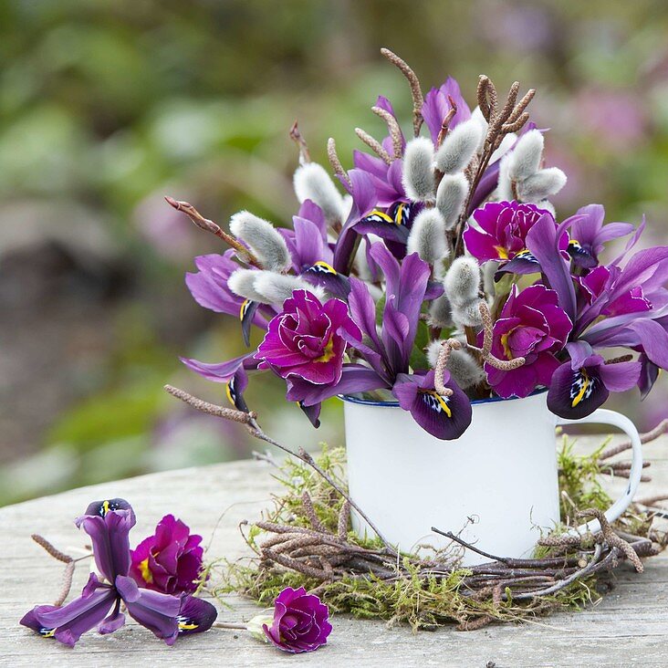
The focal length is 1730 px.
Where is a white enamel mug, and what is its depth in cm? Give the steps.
Location: (467, 474)
Endpoints: (349, 476), (640, 474)
Apparent size = √((640 - 349)² + (476 - 474)²) = 291 px
True size ≈ 10.9 cm
Distance = focal length · true size / apparent size = 1730 · 10.9 / 291 = 64.8 cm
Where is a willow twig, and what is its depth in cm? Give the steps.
Location: (270, 441)
Endpoints: (166, 385), (391, 544)
Apparent size = √((391 - 166)² + (544 - 385)²) = 276 px
True size ≈ 10.0 cm
Distance = focal length · true size / apparent size = 1730 · 10.0 / 276 = 62.7 cm
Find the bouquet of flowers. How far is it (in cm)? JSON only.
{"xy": [444, 276], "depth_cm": 63.8}
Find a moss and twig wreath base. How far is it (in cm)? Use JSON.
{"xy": [435, 575], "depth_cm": 64.4}
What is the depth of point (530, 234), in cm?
61.0
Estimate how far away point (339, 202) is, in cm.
66.6
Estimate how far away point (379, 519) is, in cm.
65.9
